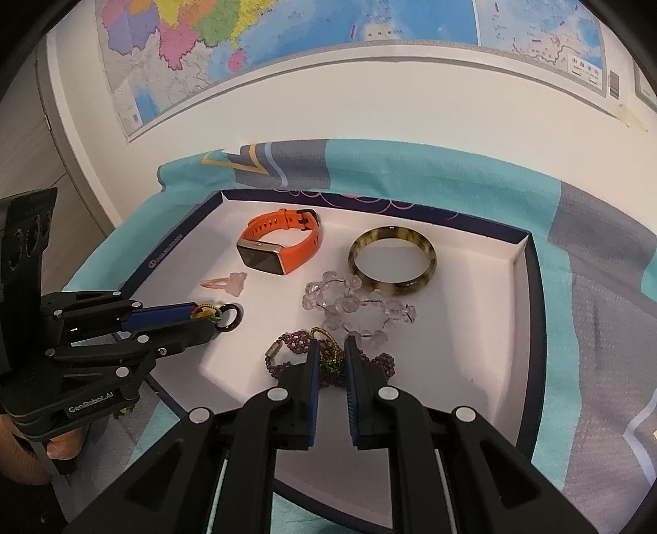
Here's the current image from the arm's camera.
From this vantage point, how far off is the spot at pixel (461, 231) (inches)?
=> 6 in.
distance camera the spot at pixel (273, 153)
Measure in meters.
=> 0.29 m.
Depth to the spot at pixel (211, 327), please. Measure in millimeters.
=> 147 mm.
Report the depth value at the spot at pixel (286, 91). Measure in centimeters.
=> 23 cm.
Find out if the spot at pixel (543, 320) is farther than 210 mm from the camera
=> No.
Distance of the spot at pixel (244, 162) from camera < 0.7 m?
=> Yes.
